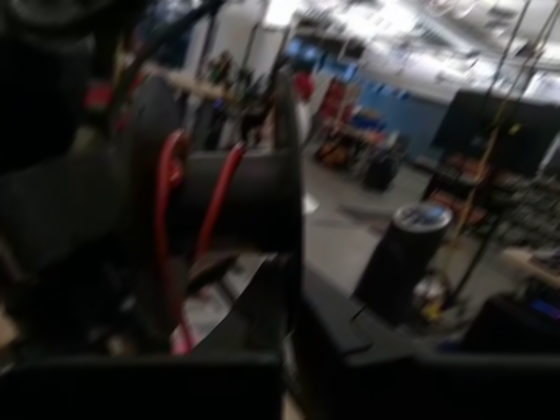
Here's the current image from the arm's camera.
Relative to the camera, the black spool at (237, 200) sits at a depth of 0.110 m.
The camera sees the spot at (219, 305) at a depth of 0.636 m.
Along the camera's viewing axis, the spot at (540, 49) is 4.600 m out.
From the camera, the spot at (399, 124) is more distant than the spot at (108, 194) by 5.196 m.
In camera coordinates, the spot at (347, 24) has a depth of 5.207 m.
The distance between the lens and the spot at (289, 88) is 0.104 m.
